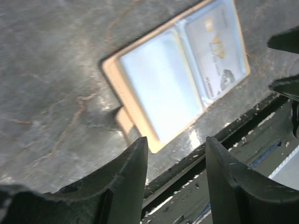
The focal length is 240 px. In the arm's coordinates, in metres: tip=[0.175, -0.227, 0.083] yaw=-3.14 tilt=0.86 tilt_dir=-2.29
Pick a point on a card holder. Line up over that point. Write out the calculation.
Card holder: pixel (176, 73)
Going straight down, the gripper lands at: (124, 115)
Gap right in the image ≈ 0.052 m
Gap up in the image ≈ 0.033 m
Image right, in the arm's axes = (cos(yaw), sin(yaw)) = (cos(-3.14), sin(-3.14)) = (-1.000, -0.002)
Image up, in the arm's axes = (-sin(yaw), cos(yaw)) = (0.002, -1.000)
Move = gap right * image right + gap up * image up = 0.052 * (-1.000, -0.002) + 0.033 * (0.002, -1.000) = (-0.052, -0.033) m
Target = tip + move = (0.175, -0.227) + (-0.052, -0.033) = (0.123, -0.260) m
Distance to move = sqrt((-0.052)^2 + (-0.033)^2) = 0.062 m
Lined up before the move (within 0.02 m)? 0.062 >= 0.02, so no
